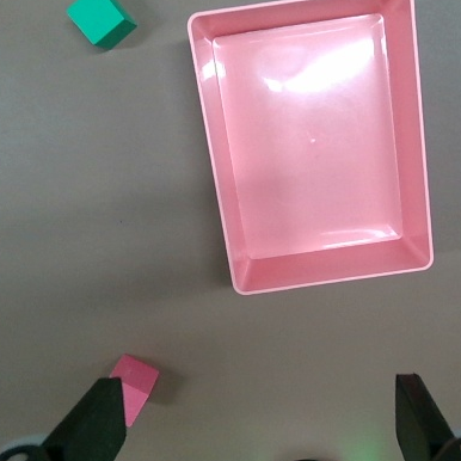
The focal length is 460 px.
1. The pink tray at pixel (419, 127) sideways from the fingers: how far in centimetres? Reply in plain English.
15.8 cm to the right, more or less.
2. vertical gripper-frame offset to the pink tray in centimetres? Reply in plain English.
That's 11.4 cm up, gripper frame.
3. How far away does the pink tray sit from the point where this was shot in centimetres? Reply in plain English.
The camera is 51.4 cm from the pink tray.
